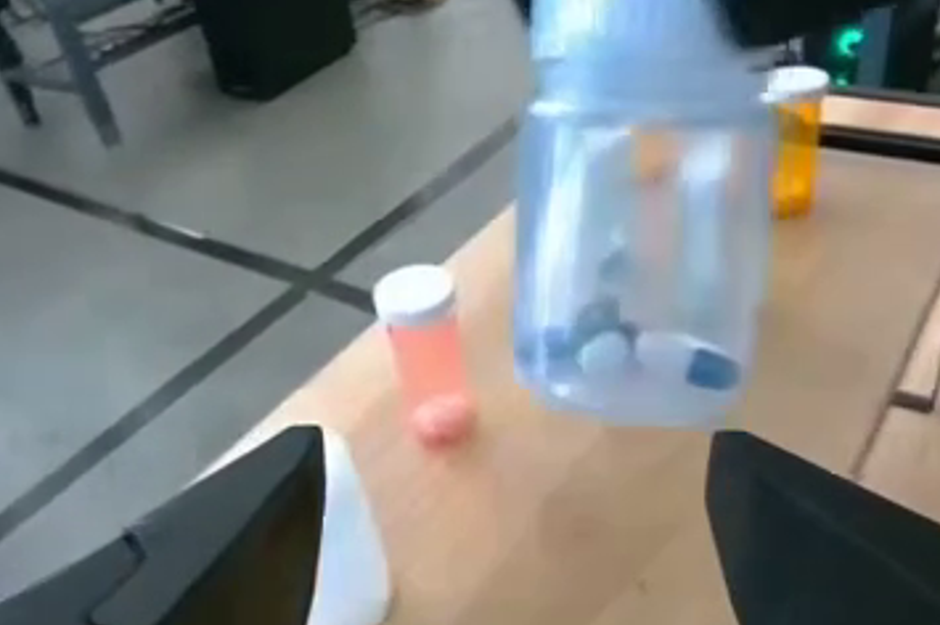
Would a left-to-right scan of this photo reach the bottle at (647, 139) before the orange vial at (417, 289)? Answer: No.
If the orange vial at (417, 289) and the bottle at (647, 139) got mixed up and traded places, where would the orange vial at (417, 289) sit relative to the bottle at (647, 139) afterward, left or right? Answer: Right.
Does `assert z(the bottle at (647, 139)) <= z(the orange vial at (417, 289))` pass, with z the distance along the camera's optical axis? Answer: Yes.
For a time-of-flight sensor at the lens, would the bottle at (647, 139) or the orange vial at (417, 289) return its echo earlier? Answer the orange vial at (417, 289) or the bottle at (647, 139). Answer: The bottle.
